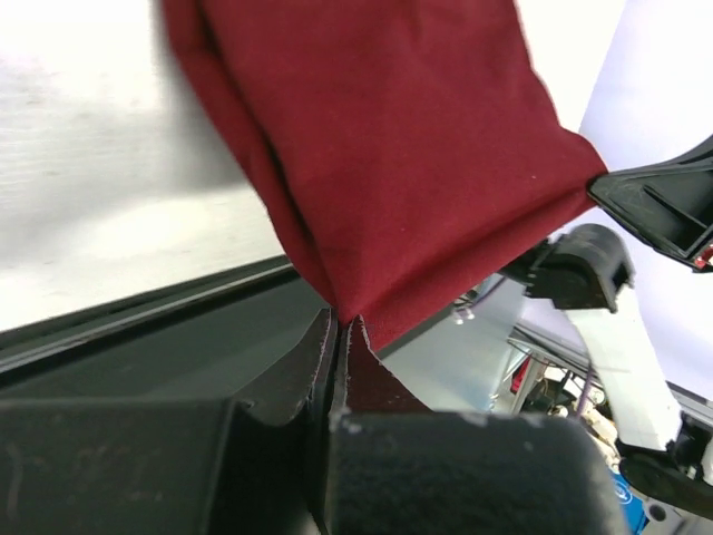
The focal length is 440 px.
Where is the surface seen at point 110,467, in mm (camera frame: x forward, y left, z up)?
(30, 17, -13)

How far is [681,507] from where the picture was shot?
1.525 ft

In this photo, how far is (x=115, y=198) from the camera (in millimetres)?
183

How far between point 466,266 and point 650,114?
2.026ft

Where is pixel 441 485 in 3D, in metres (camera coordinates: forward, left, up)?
(0.029, -0.006, -0.014)

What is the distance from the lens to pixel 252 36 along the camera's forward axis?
0.175 m

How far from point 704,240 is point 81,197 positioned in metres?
0.371

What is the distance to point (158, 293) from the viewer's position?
21.8 cm

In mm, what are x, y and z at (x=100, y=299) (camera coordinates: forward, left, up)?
(196, 114, -12)

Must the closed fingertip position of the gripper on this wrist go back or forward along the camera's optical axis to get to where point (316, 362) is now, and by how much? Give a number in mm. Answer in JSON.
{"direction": "back", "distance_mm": 53}

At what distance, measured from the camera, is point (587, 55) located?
0.527m

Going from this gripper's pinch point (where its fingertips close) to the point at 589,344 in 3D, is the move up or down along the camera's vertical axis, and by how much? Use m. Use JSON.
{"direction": "down", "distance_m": 0.061}

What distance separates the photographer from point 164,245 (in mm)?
209

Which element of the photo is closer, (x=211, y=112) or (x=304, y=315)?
(x=211, y=112)

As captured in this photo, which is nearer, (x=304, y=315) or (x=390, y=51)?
(x=390, y=51)

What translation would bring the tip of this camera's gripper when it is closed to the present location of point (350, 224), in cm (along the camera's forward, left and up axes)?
(0.8, -0.4, 3.4)

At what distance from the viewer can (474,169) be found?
0.216 m

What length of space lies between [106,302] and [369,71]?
0.524 feet

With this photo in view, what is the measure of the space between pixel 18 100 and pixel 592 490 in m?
0.189

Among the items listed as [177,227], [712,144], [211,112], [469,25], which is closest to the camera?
[211,112]

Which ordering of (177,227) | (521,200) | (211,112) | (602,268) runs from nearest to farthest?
(211,112), (177,227), (521,200), (602,268)

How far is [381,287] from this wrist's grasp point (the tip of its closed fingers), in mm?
21

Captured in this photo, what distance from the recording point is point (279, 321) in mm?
296

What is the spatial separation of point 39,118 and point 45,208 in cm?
3.3

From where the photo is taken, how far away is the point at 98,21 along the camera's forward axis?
6.06 inches

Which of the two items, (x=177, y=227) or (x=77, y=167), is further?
(x=177, y=227)

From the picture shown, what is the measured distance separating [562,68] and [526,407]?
1.142 meters
